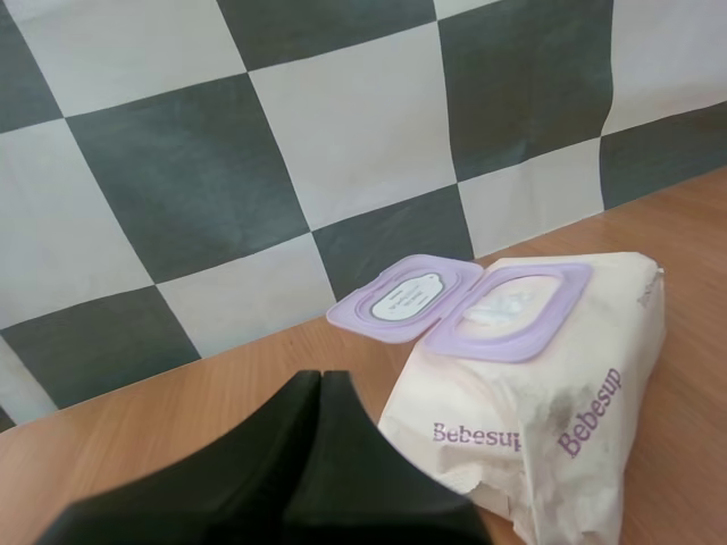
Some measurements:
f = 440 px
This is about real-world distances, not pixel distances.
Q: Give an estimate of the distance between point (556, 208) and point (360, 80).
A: About 253 mm.
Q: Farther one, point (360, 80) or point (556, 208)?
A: Point (556, 208).
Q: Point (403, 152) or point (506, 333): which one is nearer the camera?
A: Point (506, 333).
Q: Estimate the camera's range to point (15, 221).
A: About 379 mm.
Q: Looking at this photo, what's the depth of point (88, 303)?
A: About 422 mm.
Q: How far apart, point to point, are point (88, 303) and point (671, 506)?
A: About 476 mm.
